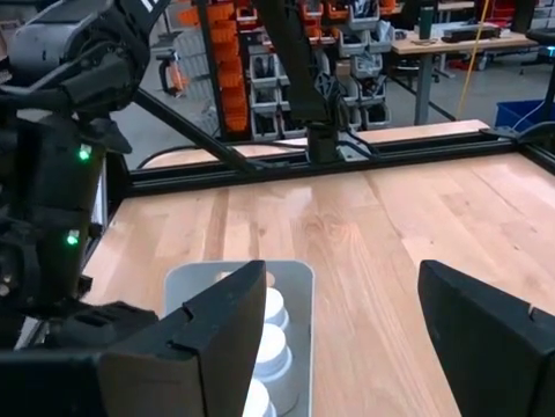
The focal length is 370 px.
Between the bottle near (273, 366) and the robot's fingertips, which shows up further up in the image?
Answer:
In the image, the robot's fingertips appear further up.
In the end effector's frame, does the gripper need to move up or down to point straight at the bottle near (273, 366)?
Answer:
You'd move down.
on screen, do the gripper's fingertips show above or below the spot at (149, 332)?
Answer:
In the picture, the gripper's fingertips are above the spot at (149, 332).
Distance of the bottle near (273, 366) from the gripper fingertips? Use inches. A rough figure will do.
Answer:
My estimate: 8 inches.
